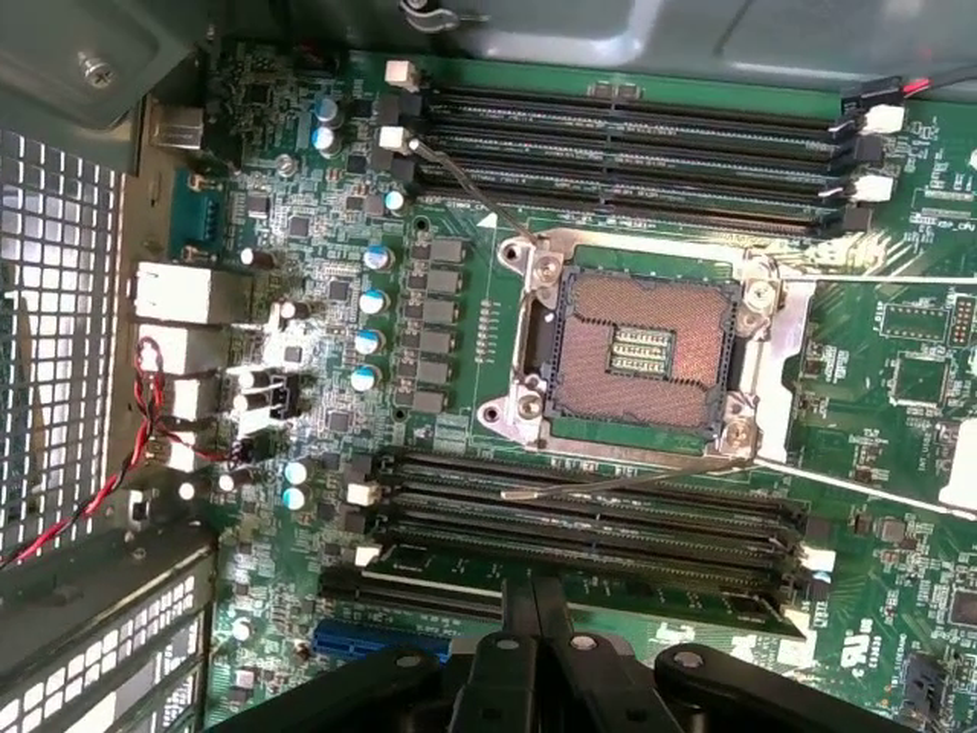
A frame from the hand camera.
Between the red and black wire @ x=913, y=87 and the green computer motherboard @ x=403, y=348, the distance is 7.0 in.
